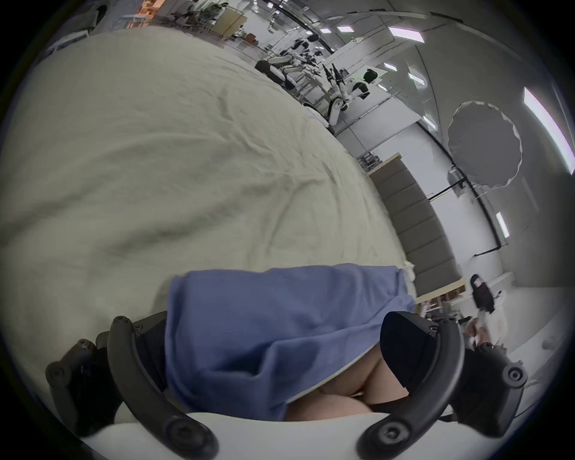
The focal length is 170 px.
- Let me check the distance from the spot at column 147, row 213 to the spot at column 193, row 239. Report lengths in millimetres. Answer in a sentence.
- The spot at column 147, row 213 and the spot at column 193, row 239 are 39 mm apart.
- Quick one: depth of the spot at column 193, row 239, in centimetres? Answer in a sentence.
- The spot at column 193, row 239 lies at roughly 10.9 cm from the camera.
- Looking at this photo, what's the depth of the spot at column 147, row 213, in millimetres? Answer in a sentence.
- The spot at column 147, row 213 has a depth from the camera of 90 mm.
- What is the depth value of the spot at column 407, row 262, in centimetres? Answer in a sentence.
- The spot at column 407, row 262 is at a depth of 84.8 cm.
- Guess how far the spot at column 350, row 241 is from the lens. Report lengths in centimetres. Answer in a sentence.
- In this image, the depth of the spot at column 350, row 241 is roughly 31.6 cm.
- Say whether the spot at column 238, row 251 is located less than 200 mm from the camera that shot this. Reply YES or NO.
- YES
